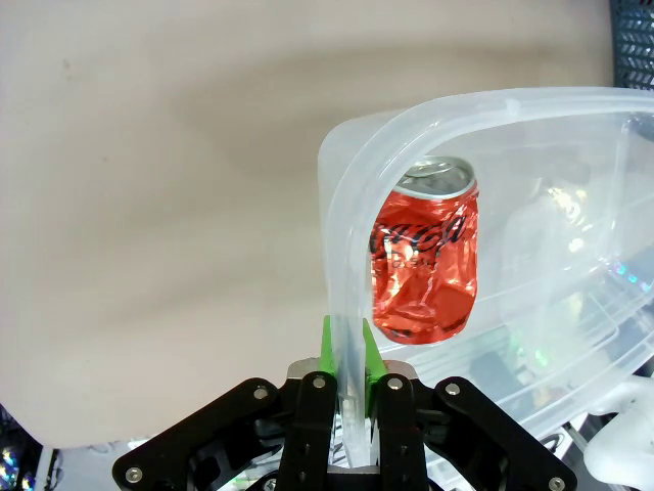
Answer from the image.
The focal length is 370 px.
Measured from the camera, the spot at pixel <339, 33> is 26.6 centimeters away.
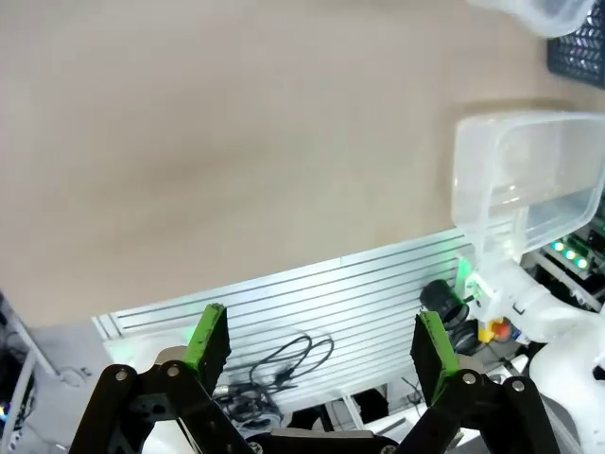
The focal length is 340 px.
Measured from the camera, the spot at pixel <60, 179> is 33.4 centimeters away.
